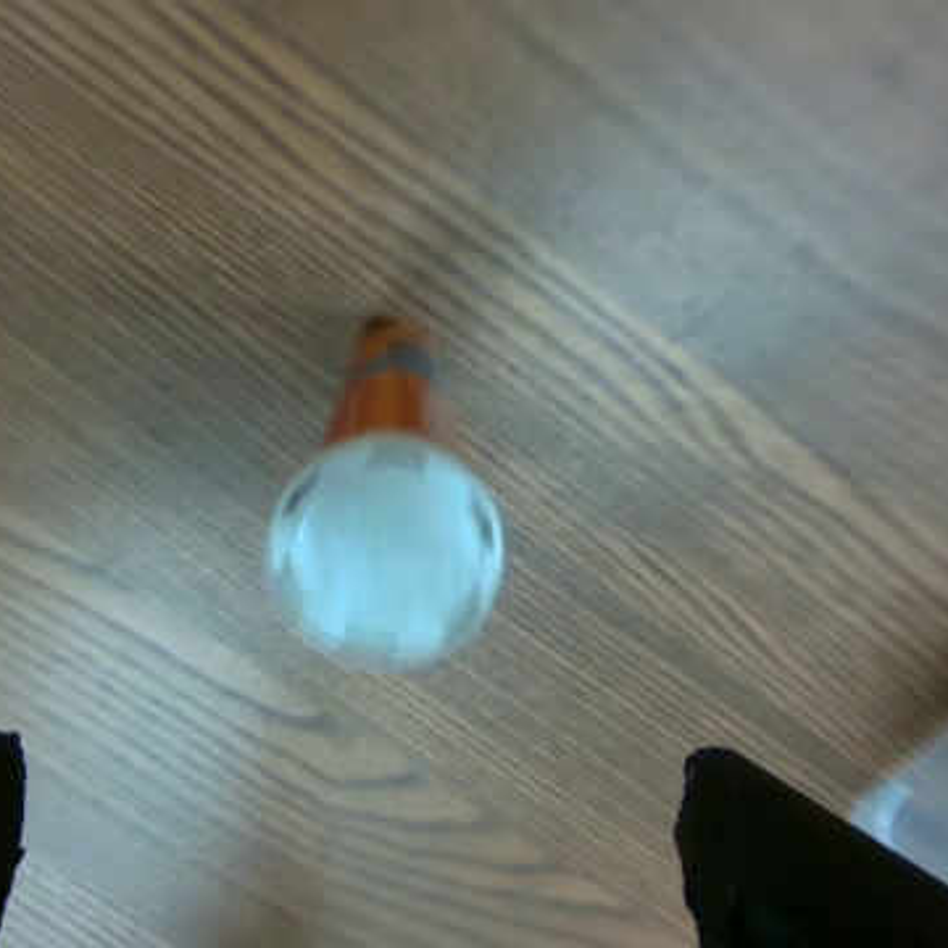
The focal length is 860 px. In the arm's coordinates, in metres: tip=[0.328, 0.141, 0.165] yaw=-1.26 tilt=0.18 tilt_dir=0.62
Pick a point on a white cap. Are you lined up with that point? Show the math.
White cap: at (388, 527)
Going straight down, the gripper lands at: (357, 647)
Offset right in the picture ≈ 0.005 m
Offset up in the picture ≈ 0.018 m
Picture right, in the arm's axes = (cos(yaw), sin(yaw)) = (cos(-1.26), sin(-1.26)) = (0.306, -0.952)
Picture up, in the arm's axes = (-sin(yaw), cos(yaw)) = (0.952, 0.306)
Move = offset right × picture right + offset up × picture up = 0.005 × (0.306, -0.952) + 0.018 × (0.952, 0.306) = (0.019, 0.001) m
New position = tip + move = (0.328, 0.141) + (0.019, 0.001) = (0.347, 0.142) m
Distance to move = √(0.019² + 0.001²) = 0.019 m
Lined up (within 0.02 m)? 0.019 < 0.02, so yes
